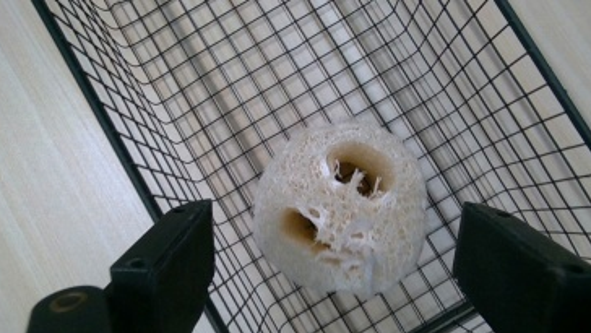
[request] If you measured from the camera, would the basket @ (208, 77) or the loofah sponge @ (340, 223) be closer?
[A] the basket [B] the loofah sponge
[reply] [B] the loofah sponge
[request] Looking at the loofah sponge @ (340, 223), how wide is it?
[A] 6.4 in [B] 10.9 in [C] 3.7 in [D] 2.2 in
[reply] [D] 2.2 in
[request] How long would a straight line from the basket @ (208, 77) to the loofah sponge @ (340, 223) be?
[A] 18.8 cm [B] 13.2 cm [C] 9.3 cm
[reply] [B] 13.2 cm
